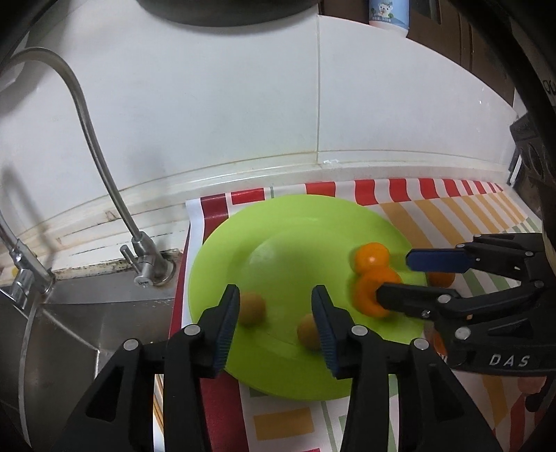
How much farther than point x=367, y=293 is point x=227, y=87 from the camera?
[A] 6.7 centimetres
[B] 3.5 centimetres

B

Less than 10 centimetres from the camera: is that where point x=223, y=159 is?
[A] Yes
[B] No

B

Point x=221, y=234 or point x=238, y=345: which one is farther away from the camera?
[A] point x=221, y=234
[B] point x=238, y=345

A

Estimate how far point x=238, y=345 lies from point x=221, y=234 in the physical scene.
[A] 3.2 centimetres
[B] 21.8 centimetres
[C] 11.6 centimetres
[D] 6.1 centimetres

C

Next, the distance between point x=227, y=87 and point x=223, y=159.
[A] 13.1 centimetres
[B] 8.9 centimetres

B

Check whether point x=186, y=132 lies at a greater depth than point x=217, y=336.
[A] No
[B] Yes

B

